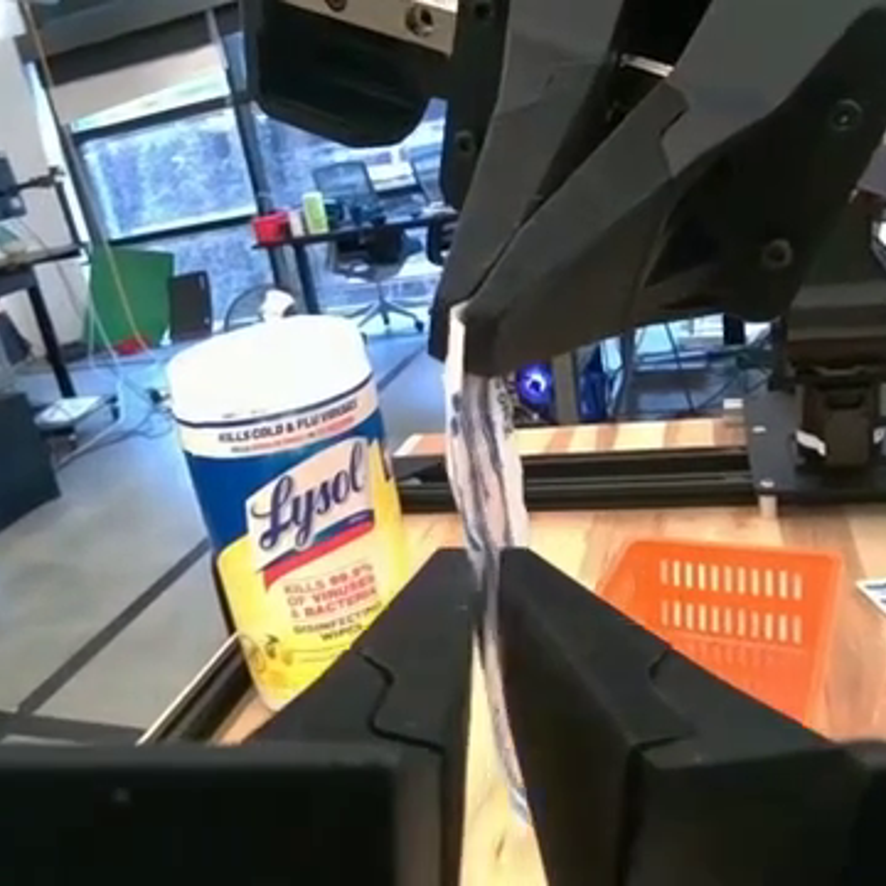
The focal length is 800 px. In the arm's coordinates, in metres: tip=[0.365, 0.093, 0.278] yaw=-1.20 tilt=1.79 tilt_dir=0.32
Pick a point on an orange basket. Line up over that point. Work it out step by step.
Orange basket: at (722, 611)
Going straight down, the gripper lands at: (487, 589)
Offset right in the picture ≈ 0.137 m
Offset up in the picture ≈ 0.325 m (measured parallel to the ground, though from here the point appears below the landing spot)
Picture right, in the arm's axes = (cos(yaw), sin(yaw)) = (cos(-1.20), sin(-1.20)) = (0.362, -0.932)
Picture up, in the arm's axes = (-sin(yaw), cos(yaw)) = (0.932, 0.362)
Move = offset right × picture right + offset up × picture up = 0.137 × (0.362, -0.932) + 0.325 × (0.932, 0.362) = (0.352, -0.010) m
New position = tip + move = (0.365, 0.093) + (0.352, -0.010) = (0.717, 0.083) m
Distance to move = √(0.352² + (-0.010)²) = 0.352 m
Lined up already (within 0.02 m)? 0.352 ≥ 0.02, so no
